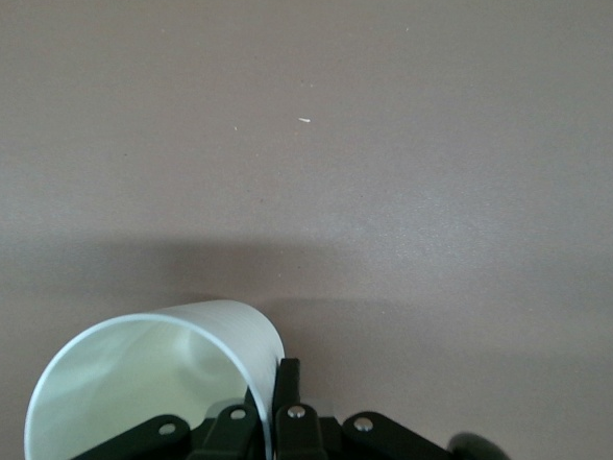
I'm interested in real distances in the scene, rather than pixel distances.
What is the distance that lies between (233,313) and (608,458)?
216mm

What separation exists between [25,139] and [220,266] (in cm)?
13.4

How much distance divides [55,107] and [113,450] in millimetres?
203

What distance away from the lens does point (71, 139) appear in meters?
0.23

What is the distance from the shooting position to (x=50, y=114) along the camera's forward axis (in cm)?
22.8

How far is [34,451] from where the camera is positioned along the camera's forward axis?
127mm

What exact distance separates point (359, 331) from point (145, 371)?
0.363 feet

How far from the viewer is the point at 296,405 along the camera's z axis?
0.392 ft

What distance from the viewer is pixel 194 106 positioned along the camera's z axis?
0.746ft

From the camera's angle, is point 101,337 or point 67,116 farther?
point 67,116

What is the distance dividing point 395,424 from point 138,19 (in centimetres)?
24.4

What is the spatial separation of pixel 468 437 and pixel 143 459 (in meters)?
0.18

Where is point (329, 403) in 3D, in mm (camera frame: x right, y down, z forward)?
(13, 95, 219)

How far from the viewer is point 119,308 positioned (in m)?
0.22

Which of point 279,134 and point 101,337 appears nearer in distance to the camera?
point 101,337

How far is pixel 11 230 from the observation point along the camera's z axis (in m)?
0.23

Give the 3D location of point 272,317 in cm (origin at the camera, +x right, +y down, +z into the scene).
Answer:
(-1.9, 4.8, 22.2)

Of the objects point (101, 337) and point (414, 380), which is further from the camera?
point (414, 380)

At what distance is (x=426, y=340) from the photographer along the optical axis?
221mm

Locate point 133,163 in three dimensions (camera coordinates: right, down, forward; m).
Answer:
(-0.098, -0.038, 0.226)

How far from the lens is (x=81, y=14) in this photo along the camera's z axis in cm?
23.0
